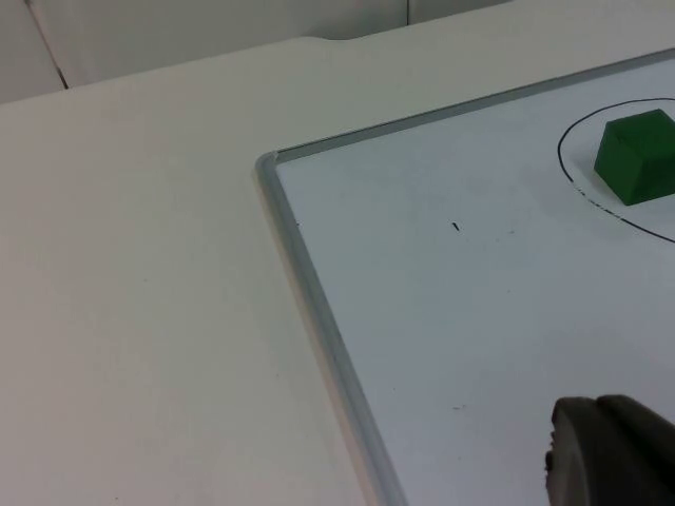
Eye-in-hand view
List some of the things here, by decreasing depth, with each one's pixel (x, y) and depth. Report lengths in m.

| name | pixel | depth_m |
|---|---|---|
| green cube | [636, 156] | 0.497 |
| whiteboard | [465, 271] | 0.492 |

